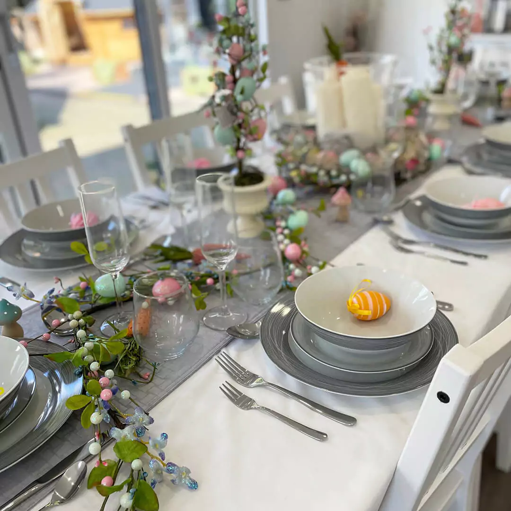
Query: How far into the scene is the white bowl at [339, 288], counting from the camera (cm)?
Result: 108.4cm
Query: How much distance separates the camera from the gray charger plate at [349, 388] (cm)?
Result: 92.6cm
Query: Point [92, 400] and the stacked place setting at [358, 332]: which is further from the camera?
Result: the stacked place setting at [358, 332]
Query: Checking: how far is point [181, 169] from my camera right now (cm)?
Result: 140.1cm
Query: What distance separates the wine glass at [218, 240] from the camera (cm)?
Result: 109.7cm
